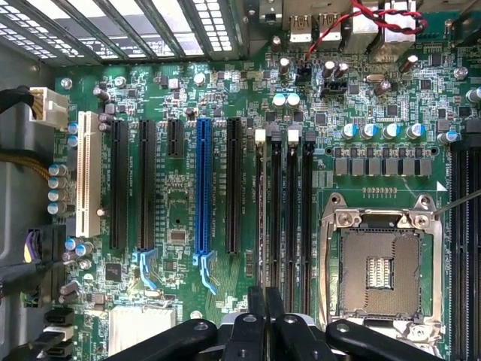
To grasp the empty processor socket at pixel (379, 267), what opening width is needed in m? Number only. 0.047
